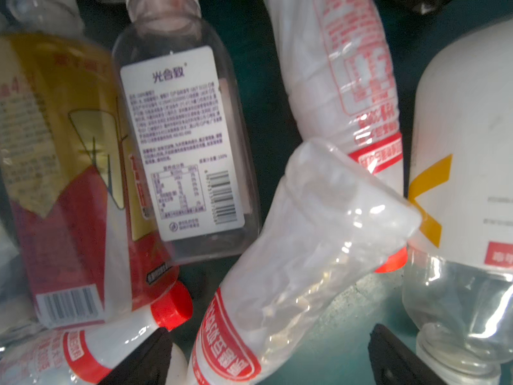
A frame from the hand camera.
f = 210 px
To carry the white red-capped bottle at (62, 357) over to the labelled bottle at (173, 62), should the arm head toward the right side of the frame?
A. yes
B. no
A. yes
If the gripper ignored the item closer to the image's bottom edge, which of the white red-capped bottle at (62, 357) or the labelled bottle at (173, 62) would it pick?
A. the white red-capped bottle
B. the labelled bottle
B. the labelled bottle
If one sentence says the labelled bottle at (173, 62) is not left of centre and another says the labelled bottle at (173, 62) is not right of centre, which sentence is correct, the first or the second?
A. the second
B. the first
A. the second
To put the white red-capped bottle at (62, 357) dead centre, is aiming the camera a bit more to the left the correct fix?
A. no
B. yes
B. yes
Which of the labelled bottle at (173, 62) or the white red-capped bottle at (62, 357) sits with a smaller gap to the image's upper border?
A. the labelled bottle
B. the white red-capped bottle
A. the labelled bottle
